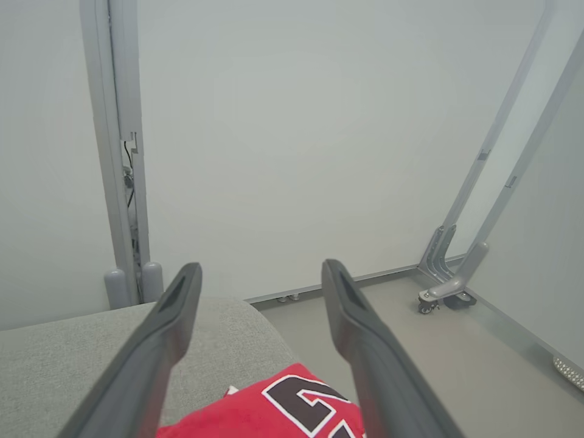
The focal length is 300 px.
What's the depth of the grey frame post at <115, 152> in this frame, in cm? 47
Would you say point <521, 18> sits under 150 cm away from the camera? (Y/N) Y
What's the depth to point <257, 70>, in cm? 52
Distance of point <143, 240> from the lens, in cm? 54
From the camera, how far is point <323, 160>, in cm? 64
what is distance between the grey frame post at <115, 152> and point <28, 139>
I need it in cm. 12
